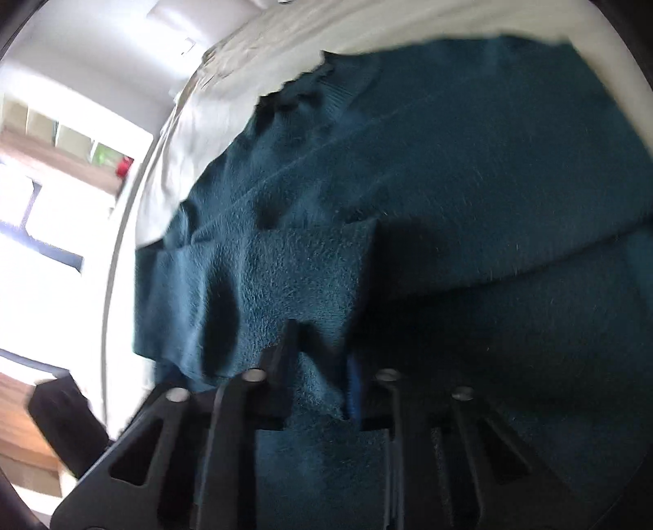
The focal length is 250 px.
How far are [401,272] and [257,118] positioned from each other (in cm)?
25.8

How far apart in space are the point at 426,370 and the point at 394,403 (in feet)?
0.200

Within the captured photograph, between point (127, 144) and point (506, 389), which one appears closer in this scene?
point (506, 389)

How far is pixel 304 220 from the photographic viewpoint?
17.9 centimetres

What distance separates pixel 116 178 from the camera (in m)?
2.404

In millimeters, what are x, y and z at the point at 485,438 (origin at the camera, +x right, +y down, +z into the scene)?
(49, 51, 49)

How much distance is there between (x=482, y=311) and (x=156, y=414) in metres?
0.142

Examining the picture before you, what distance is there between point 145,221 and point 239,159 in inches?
16.13

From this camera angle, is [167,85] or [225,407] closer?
[225,407]

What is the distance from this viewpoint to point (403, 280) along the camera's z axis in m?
0.130

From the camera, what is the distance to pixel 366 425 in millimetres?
64

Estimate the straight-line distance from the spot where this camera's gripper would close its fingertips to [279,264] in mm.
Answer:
45

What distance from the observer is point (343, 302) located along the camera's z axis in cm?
11.7

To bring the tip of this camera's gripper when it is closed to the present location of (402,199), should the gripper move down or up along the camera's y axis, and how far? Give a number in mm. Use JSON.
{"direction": "up", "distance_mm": 74}

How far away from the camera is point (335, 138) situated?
185 millimetres

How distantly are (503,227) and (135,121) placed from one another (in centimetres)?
317.6

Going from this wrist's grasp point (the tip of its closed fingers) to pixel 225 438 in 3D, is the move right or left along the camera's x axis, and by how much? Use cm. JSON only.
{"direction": "left", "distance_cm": 2.5}

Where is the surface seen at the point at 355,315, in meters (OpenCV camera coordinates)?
(0.016, 0.024, 0.114)

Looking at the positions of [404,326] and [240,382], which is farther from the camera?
[404,326]

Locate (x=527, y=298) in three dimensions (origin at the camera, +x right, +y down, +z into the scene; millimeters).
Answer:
(102, 17, 92)

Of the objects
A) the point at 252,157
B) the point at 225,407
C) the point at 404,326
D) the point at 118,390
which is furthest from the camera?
the point at 118,390

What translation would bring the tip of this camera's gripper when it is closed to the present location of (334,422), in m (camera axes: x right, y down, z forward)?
(0.008, 0.061, 0.004)

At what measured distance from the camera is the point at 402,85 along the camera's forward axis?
6.53 inches

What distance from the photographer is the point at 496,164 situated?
0.109 meters

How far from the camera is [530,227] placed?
0.306 ft

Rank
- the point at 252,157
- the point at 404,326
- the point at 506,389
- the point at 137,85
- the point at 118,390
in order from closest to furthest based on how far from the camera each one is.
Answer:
the point at 506,389
the point at 404,326
the point at 252,157
the point at 118,390
the point at 137,85

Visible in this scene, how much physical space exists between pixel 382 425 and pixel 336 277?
2.87 inches
